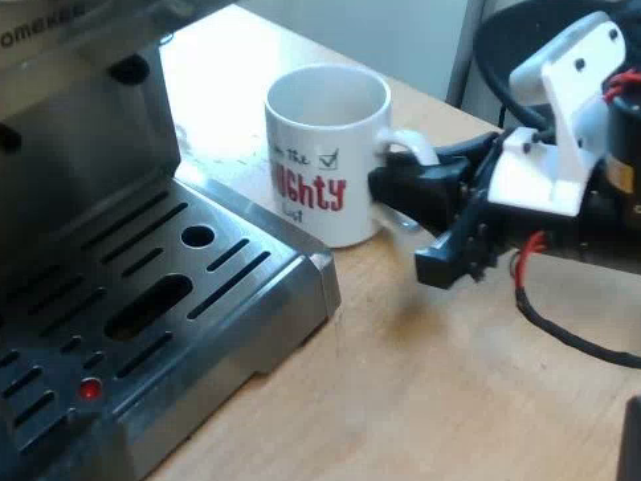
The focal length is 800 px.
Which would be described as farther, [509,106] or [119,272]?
[509,106]

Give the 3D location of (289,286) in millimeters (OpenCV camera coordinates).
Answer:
(-17, 26, 446)

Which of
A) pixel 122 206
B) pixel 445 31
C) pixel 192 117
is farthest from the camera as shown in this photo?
pixel 445 31

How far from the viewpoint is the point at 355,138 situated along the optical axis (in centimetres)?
47.7

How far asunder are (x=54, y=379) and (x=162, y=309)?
6.9 cm

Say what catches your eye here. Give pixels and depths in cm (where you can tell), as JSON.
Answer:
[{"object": "grey metal post", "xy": [476, 20]}, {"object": "pale wooden table", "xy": [452, 436], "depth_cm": 44.3}, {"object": "plain whitish wall", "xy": [371, 0], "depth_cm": 146.1}, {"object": "black office chair", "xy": [518, 35], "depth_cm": 110.8}]

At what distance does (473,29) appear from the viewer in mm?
1449

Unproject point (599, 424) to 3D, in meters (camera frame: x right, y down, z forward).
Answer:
(0.162, 0.107, 0.456)

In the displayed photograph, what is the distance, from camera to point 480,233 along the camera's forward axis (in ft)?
1.417

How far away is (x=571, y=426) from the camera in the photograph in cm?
45.4

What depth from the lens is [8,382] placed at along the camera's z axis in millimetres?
382

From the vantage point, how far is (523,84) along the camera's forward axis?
0.406 metres

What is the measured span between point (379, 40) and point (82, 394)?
48.41 inches

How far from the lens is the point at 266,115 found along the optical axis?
49.9 centimetres

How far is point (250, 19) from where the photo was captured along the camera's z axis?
2.522ft

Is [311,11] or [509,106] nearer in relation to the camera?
[509,106]

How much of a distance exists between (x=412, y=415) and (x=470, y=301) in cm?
10.3

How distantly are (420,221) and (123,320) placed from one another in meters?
0.182
